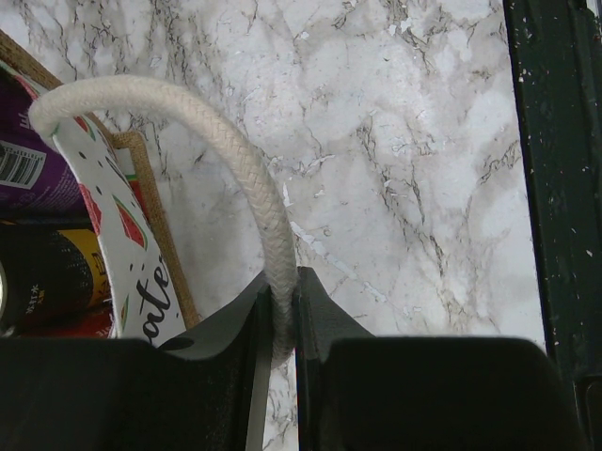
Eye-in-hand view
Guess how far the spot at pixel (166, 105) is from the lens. 10.7 cm
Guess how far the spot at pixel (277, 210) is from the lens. 11.1 cm
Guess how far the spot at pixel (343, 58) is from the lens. 28.4 cm
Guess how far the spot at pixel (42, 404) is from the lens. 3.0 cm
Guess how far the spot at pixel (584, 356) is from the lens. 25.5 cm
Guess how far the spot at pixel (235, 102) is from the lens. 29.0 cm
